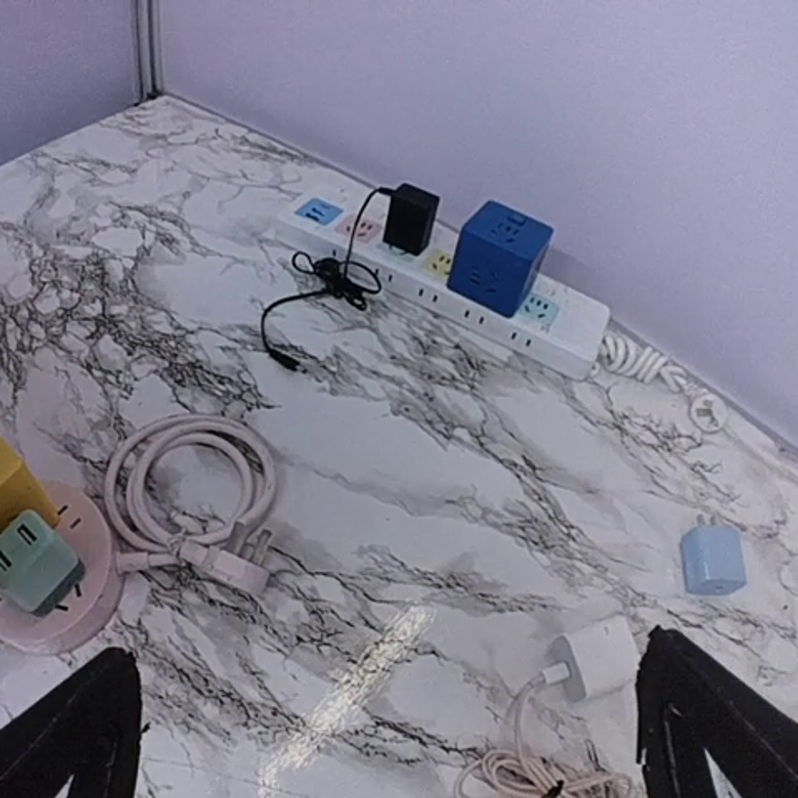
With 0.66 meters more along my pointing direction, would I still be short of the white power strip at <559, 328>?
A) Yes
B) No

B)

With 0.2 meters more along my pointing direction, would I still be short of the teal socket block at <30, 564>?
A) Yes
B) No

B)

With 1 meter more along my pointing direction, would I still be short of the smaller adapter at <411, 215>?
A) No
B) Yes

A)

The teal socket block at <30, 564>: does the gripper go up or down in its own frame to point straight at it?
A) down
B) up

A)

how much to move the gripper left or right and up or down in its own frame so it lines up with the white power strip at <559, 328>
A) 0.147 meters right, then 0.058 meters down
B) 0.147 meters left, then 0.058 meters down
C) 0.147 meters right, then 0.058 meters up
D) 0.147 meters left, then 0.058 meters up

A)

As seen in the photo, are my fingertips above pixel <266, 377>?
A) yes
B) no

B)

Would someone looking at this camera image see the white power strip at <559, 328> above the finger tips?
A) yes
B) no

A)

